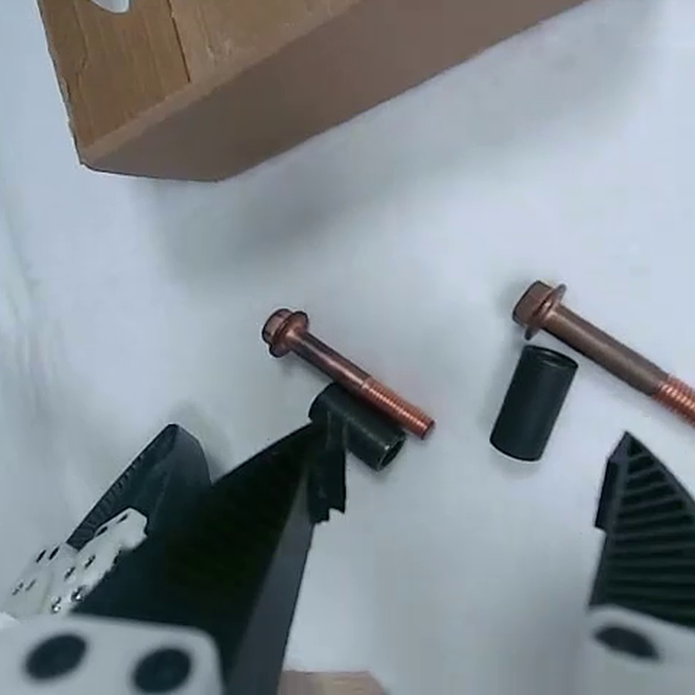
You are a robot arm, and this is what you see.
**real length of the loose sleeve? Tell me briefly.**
Somewhere around 36 millimeters.

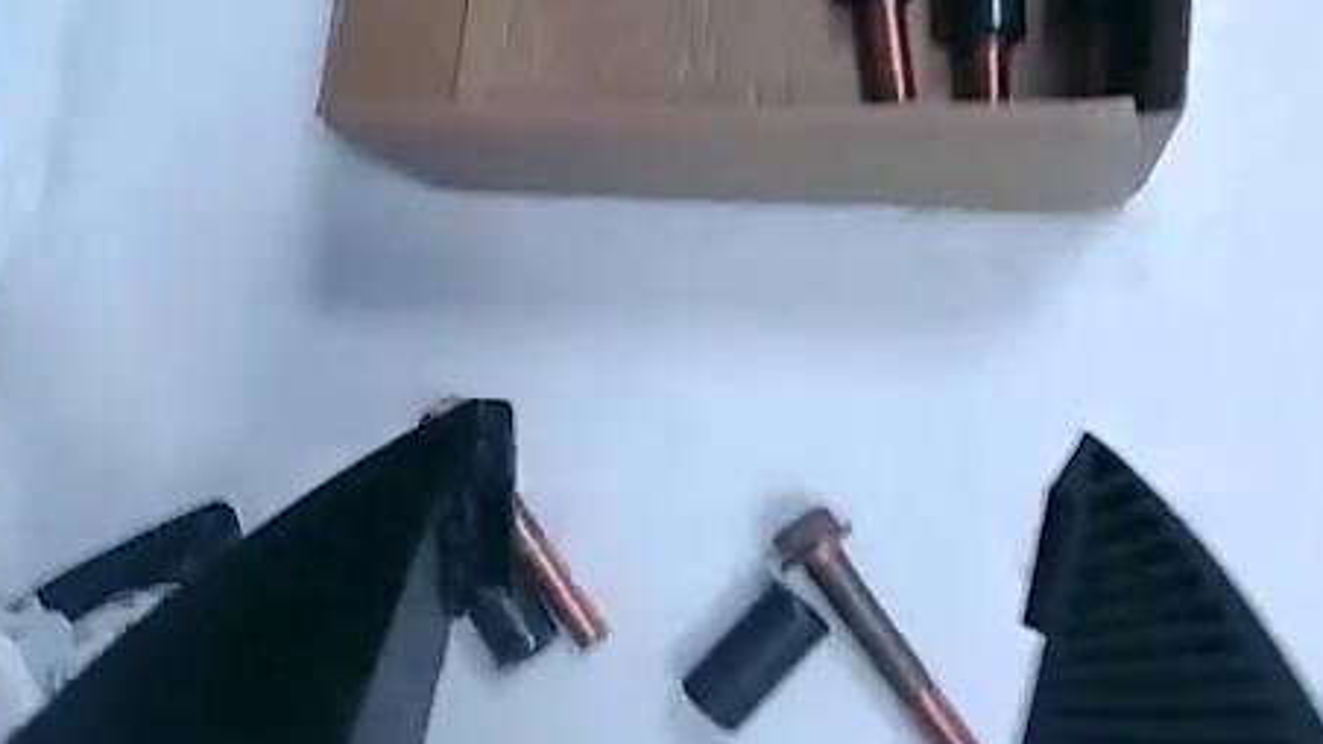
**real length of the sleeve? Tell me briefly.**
Somewhere around 36 millimeters.

